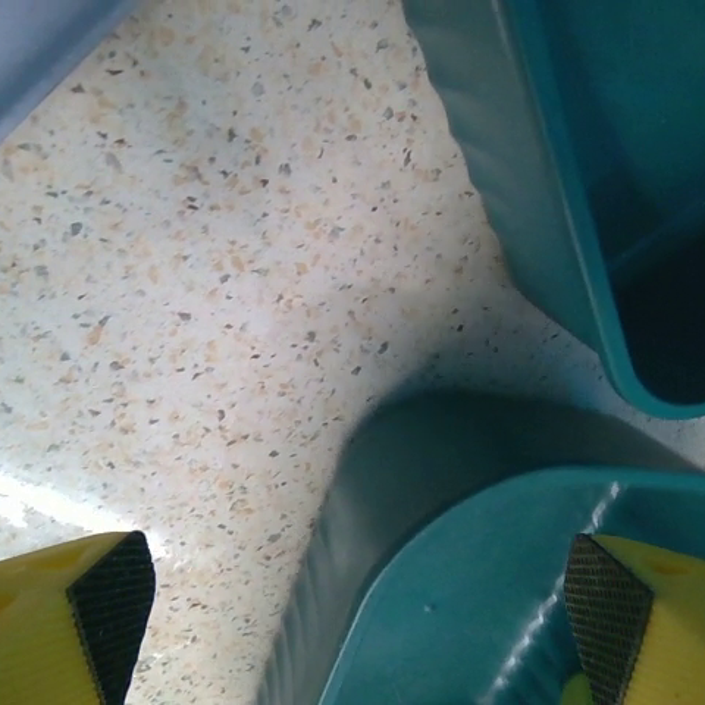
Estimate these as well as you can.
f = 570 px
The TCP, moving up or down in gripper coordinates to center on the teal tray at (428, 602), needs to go 15 cm down.
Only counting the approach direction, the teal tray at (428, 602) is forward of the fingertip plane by 11 cm.
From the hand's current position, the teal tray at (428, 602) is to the right.
